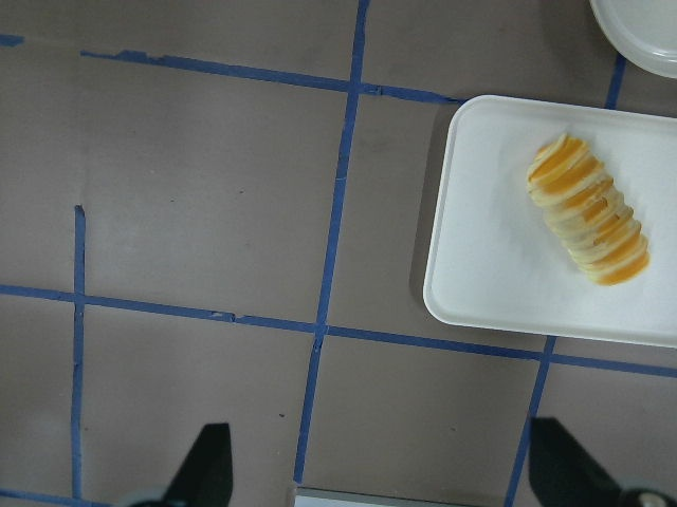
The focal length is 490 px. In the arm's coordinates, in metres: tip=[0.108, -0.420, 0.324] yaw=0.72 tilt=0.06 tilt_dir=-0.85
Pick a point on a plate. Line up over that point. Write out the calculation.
Plate: pixel (499, 274)
Where the gripper would land: (353, 255)
Error right in the picture: about 0.144 m
Error up in the picture: about -0.022 m
Picture right, in the arm's axes = (cos(yaw), sin(yaw)) = (cos(0.72), sin(0.72)) = (0.752, 0.659)
Picture up, in the arm's axes = (-sin(yaw), cos(yaw)) = (-0.659, 0.752)
Move = error right * picture right + error up * picture up = 0.144 * (0.752, 0.659) + (-0.022) * (-0.659, 0.752) = (0.123, 0.078) m
New position = tip + move = (0.108, -0.420) + (0.123, 0.078) = (0.231, -0.342) m
Length of the move = sqrt(0.123^2 + 0.078^2) = 0.146 m
Lined up already (within 0.02 m)? 0.146 >= 0.02, so no
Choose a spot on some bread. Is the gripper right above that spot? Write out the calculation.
Bread: pixel (569, 184)
Where the gripper would land: (353, 255)
Error right in the picture: about 0.188 m
Error up in the picture: about 0.066 m
Picture right, in the arm's axes = (cos(yaw), sin(yaw)) = (cos(0.72), sin(0.72)) = (0.752, 0.659)
Picture up, in the arm's axes = (-sin(yaw), cos(yaw)) = (-0.659, 0.752)
Move = error right * picture right + error up * picture up = 0.188 * (0.752, 0.659) + 0.066 * (-0.659, 0.752) = (0.098, 0.174) m
New position = tip + move = (0.108, -0.420) + (0.098, 0.174) = (0.206, -0.246) m
Length of the move = sqrt(0.098^2 + 0.174^2) = 0.200 m
Lined up (within 0.02 m)? 0.200 >= 0.02, so no
